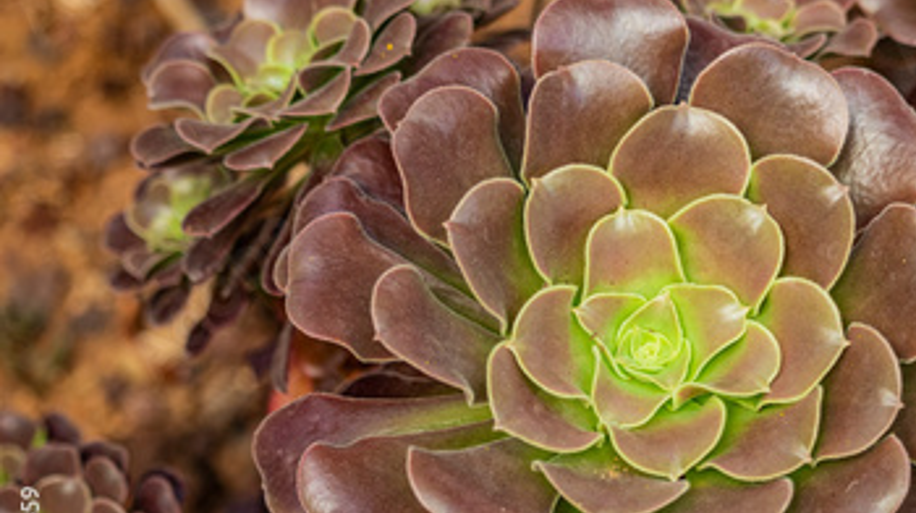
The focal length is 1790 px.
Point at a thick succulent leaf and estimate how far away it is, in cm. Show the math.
Location: (341, 430)
Edge pixels: (257, 464), (485, 409)
Apparent size = sqrt((485 - 257)**2 + (464 - 409)**2) = 235 px
Actual size ~ 5.9 cm
Distance = focal length * actual size / apparent size = 1790 * 5.9 / 235 = 44.9 cm
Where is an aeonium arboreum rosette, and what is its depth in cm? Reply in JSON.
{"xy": [639, 370], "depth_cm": 45.3}
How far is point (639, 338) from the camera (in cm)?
45.9
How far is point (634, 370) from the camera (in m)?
0.453
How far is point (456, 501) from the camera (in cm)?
42.0
